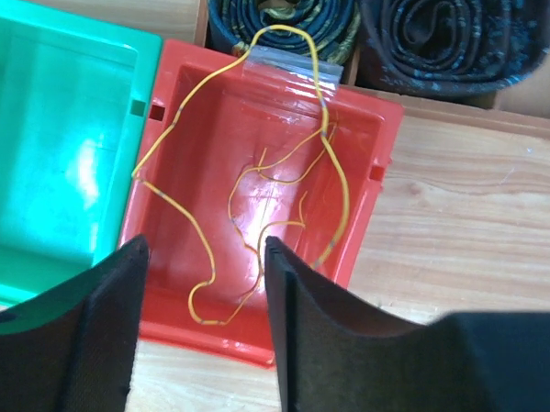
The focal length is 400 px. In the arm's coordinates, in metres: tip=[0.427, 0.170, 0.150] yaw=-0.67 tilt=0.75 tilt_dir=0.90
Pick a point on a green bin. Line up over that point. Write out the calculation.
Green bin: at (19, 94)
Going straight down, the gripper lands at: (215, 201)
Error right in the image ≈ -0.129 m
Error up in the image ≈ 0.070 m
Image right, in the arm's axes = (cos(yaw), sin(yaw)) = (cos(-0.67), sin(-0.67)) = (0.784, -0.621)
Image up, in the arm's axes = (-sin(yaw), cos(yaw)) = (0.621, 0.784)
Move = error right × image right + error up × image up = -0.129 × (0.784, -0.621) + 0.070 × (0.621, 0.784) = (-0.058, 0.135) m
Target = tip + move = (0.427, 0.170) + (-0.058, 0.135) = (0.369, 0.305) m
Distance to move = √((-0.058)² + 0.135²) = 0.147 m
Lined up already (within 0.02 m)? 0.147 ≥ 0.02, so no
